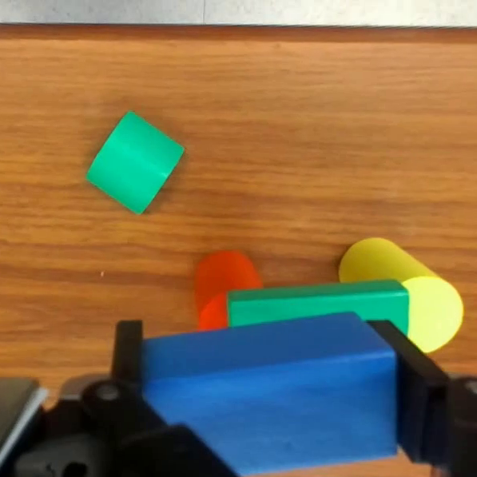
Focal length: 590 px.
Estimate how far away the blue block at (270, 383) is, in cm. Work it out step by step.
True span ~ 3.7 cm
Edge pixels: (263, 323), (282, 472)
Apparent span = sqrt((282 - 263)**2 + (472 - 323)**2) = 150 px
Distance from the camera = focal length * true span / apparent span = 590 * 3.7 / 150 = 14.6 cm
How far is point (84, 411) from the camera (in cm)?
11.7
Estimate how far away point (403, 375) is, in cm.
14.0
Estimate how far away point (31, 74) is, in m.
0.259
